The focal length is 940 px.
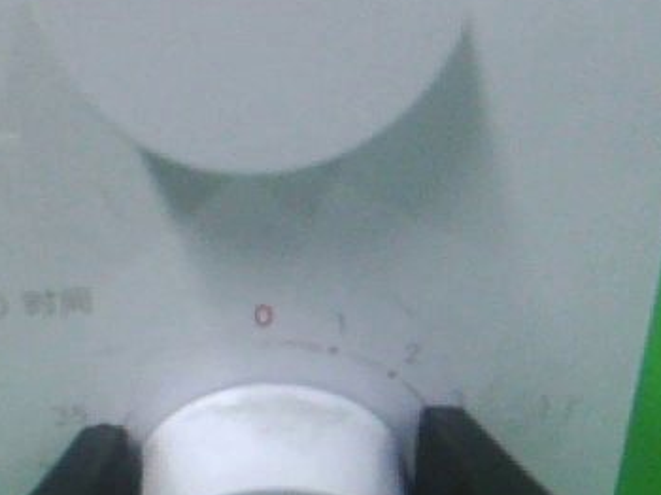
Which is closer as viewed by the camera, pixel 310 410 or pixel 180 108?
pixel 180 108

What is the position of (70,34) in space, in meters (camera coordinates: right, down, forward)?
(-0.022, -0.018, 0.077)

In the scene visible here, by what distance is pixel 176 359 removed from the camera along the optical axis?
11.5 cm

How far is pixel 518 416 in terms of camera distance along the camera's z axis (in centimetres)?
12.7

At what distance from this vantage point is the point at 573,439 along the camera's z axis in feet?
0.426

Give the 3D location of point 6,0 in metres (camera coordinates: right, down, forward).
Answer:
(-0.031, -0.024, 0.090)

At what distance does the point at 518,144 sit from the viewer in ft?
0.347

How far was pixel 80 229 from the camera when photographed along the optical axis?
104mm

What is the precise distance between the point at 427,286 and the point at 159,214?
3.3 cm

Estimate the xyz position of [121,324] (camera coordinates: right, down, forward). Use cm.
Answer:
(-2.5, 0.9, 11.1)

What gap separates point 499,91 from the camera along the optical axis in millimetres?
102

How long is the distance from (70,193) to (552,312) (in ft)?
0.195

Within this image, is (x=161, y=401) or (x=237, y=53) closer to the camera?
(x=237, y=53)

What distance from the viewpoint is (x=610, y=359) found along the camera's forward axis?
12.4cm

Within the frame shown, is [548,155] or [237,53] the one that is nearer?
[237,53]

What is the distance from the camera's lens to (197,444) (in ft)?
0.368

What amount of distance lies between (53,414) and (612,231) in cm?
7.2

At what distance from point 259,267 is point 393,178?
0.061ft

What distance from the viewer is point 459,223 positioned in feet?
0.362

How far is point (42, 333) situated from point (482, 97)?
58 mm

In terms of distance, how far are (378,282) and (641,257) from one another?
0.031 m
